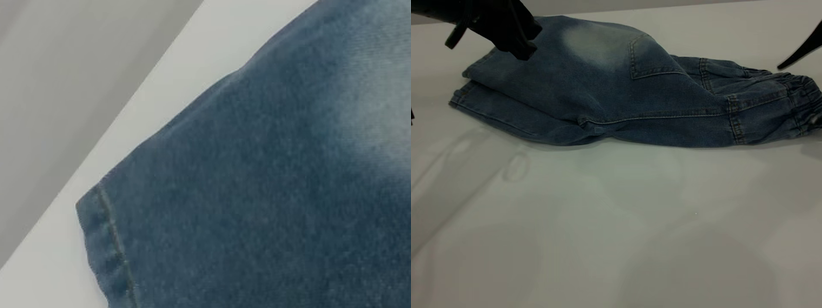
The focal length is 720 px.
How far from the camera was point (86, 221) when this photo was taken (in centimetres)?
31.5

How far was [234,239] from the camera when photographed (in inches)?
10.51

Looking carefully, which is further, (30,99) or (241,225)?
(30,99)

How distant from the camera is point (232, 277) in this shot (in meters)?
0.261

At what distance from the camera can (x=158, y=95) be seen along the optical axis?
32.5 cm

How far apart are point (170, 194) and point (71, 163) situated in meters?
0.071

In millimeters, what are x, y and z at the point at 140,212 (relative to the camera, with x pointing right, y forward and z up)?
(-27, 300, -24)

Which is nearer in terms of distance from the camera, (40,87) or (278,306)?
(278,306)

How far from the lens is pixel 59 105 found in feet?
1.170

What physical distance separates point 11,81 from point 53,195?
7.1 cm

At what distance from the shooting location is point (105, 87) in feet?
1.142

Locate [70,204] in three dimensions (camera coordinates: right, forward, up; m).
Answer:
(-0.061, 0.327, -0.023)

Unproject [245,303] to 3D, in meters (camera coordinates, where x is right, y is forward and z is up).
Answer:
(0.014, 0.254, -0.054)

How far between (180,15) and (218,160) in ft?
0.293

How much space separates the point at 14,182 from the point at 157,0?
4.37 inches

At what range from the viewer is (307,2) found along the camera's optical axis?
0.997ft

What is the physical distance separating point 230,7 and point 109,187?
0.096 m

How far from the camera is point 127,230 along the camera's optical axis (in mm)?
301

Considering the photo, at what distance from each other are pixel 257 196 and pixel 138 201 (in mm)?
58

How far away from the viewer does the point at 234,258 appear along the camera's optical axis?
0.866ft

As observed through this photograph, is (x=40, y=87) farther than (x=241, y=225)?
Yes
